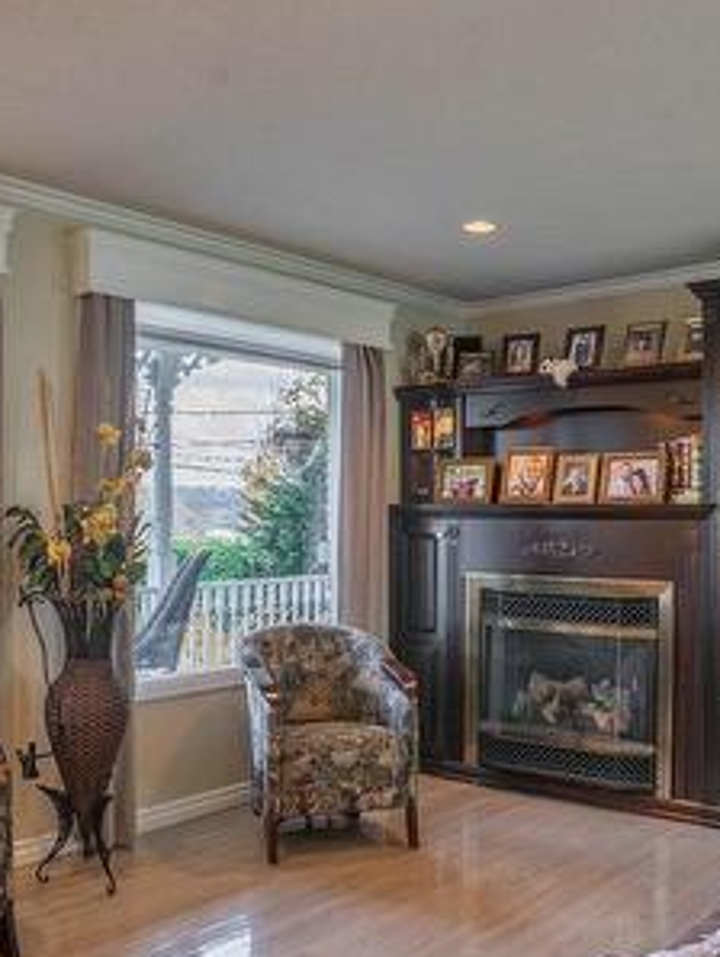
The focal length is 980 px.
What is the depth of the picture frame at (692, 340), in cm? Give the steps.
Edges: (695, 314), (692, 360)
Physical span: about 22.1 cm
Span in the image = sqrt((695 - 692)^2 + (360 - 314)^2) = 46 px
Depth = focal length * physical span / span in the image = 980 * 22.1 / 46 = 470.8 cm
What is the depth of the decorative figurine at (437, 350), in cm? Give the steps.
Edges: (437, 326), (437, 380)
Physical span: about 29.9 cm
Span in the image = 380 - 326 = 54 px
Depth = focal length * physical span / span in the image = 980 * 29.9 / 54 = 542.6 cm
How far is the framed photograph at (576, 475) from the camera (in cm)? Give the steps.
Edges: (576, 452), (575, 504)
Physical span: about 26.7 cm
Span in the image = sqrt((576 - 575)^2 + (504 - 452)^2) = 52 px
Depth = focal length * physical span / span in the image = 980 * 26.7 / 52 = 503.2 cm
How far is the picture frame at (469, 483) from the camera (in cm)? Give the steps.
Edges: (437, 481), (493, 481)
Physical span: about 30.6 cm
Span in the image = 493 - 437 = 56 px
Depth = focal length * physical span / span in the image = 980 * 30.6 / 56 = 535.5 cm
